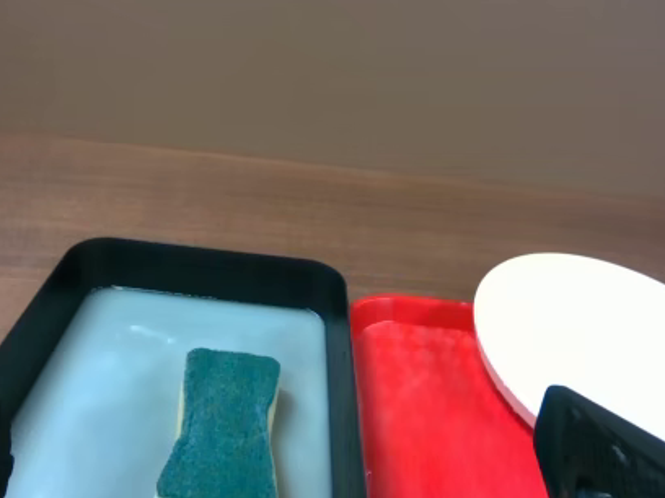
Euclidean distance to the red tray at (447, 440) from fingertips	24.2 cm
offset from gripper axis to the sponge	left 2.5 cm and down 13.0 cm
lateral move to align with the white plate at (589, 327)	right 22.6 cm
fingertip approach distance the sponge	8.7 cm
